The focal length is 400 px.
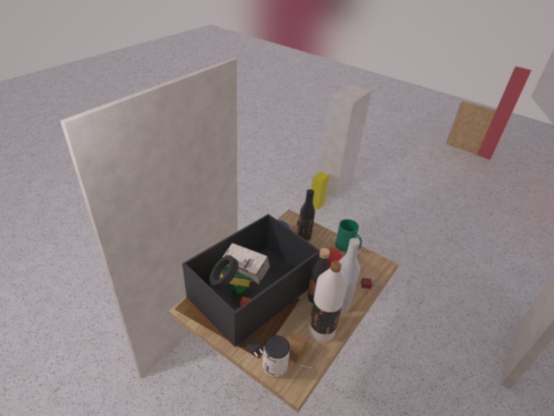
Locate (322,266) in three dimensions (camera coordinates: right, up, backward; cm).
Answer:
(14.6, -18.9, -129.7)

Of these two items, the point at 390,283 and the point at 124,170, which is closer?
the point at 124,170

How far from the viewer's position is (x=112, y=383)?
6.385 feet

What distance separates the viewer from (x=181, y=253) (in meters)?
1.806

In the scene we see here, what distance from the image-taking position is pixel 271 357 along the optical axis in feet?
3.669

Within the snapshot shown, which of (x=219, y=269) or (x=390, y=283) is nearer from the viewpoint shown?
(x=219, y=269)

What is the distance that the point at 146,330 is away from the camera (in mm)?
1835

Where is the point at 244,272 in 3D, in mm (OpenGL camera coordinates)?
(-108, -213, -1326)

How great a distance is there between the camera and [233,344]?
1.249 metres

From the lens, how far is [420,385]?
2029 mm

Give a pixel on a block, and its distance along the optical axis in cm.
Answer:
(296,346), 120.5 cm

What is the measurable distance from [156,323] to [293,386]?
0.940 metres

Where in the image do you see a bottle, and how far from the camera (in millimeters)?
[327,303], 1165 millimeters

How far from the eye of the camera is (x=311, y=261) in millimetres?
1351

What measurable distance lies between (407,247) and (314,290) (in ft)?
5.399

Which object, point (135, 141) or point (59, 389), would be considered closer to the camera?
point (135, 141)

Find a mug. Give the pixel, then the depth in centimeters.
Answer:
[346,236], 155.3 centimeters

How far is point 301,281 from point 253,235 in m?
0.254

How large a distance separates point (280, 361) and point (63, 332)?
1.550 metres

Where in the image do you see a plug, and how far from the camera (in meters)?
(253, 346), 1.239 meters

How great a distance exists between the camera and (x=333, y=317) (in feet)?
3.973
